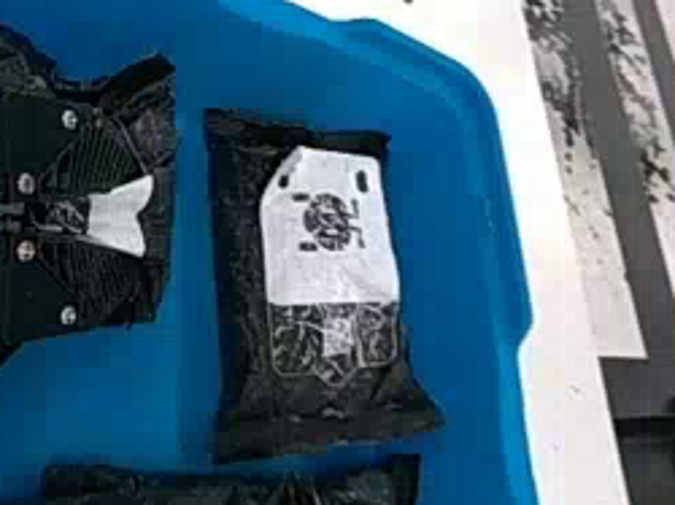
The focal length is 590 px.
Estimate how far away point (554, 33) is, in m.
2.315
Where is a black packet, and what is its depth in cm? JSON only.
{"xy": [322, 387], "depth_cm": 21.8}
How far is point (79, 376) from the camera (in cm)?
19.4
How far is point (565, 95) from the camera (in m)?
2.190
